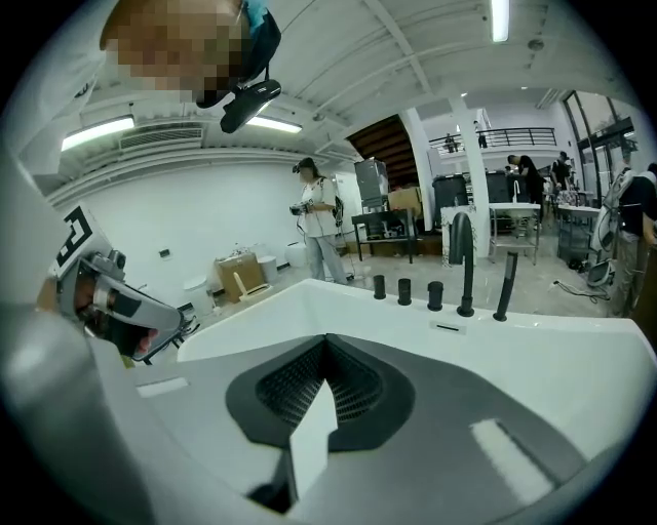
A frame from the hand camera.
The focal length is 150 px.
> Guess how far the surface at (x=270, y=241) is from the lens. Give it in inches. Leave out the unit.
130.4
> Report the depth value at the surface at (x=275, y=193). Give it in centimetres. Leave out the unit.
330.9
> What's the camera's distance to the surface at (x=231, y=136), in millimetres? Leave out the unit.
2148
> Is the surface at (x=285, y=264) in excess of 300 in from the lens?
no
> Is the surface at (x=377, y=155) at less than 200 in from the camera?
yes
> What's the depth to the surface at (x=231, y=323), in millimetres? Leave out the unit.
611
